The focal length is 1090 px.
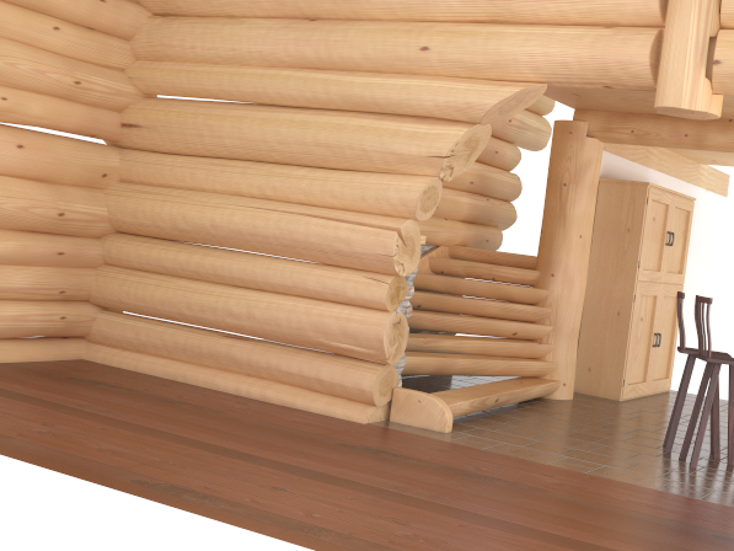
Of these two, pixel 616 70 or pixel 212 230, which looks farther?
pixel 212 230

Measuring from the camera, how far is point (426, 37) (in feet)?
27.6

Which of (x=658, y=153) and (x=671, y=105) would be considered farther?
(x=658, y=153)

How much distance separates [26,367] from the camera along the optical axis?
9368 millimetres

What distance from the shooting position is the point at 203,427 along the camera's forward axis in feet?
25.2

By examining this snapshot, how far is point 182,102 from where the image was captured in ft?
32.6

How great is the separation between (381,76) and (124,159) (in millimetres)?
2835

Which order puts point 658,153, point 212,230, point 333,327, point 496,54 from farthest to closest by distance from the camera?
point 658,153 > point 212,230 > point 333,327 > point 496,54

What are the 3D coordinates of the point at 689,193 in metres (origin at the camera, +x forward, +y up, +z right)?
(14.94, 1.14, 4.51)

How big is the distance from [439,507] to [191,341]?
3966mm

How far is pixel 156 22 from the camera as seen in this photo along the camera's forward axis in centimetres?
996

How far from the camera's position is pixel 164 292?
9.74m

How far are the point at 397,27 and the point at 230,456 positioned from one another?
369 cm

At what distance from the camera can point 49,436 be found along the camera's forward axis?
689 cm

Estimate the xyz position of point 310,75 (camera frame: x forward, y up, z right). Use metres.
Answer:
(9.05, 1.66, -0.47)

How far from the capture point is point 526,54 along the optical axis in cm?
793

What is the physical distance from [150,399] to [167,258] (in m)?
1.62

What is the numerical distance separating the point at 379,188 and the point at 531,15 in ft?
5.95

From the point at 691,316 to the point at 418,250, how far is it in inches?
327

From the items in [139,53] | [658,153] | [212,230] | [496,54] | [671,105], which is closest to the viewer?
[671,105]

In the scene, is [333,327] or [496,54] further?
[333,327]

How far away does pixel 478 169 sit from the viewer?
1210 centimetres

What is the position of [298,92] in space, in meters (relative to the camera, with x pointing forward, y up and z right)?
(9.11, 1.52, -0.57)
